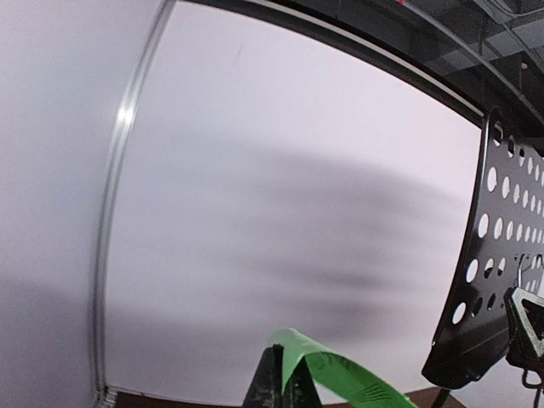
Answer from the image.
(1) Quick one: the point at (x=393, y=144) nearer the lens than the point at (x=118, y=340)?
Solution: no
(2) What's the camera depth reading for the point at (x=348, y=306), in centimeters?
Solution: approximately 69.2cm
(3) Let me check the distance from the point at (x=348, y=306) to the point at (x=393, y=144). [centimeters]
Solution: approximately 43.2cm
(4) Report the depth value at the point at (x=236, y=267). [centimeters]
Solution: approximately 60.8cm
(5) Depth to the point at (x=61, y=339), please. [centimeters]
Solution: approximately 34.4cm
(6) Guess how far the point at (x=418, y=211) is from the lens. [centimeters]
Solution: approximately 72.3cm
